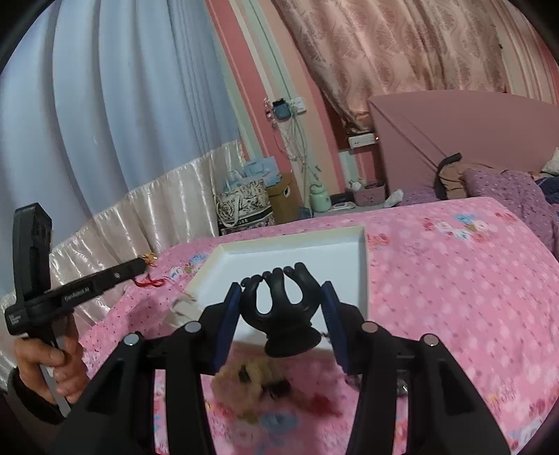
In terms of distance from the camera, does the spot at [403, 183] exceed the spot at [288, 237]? yes
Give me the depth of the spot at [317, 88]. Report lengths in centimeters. approximately 94.7 cm
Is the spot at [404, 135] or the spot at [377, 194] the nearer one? the spot at [404, 135]
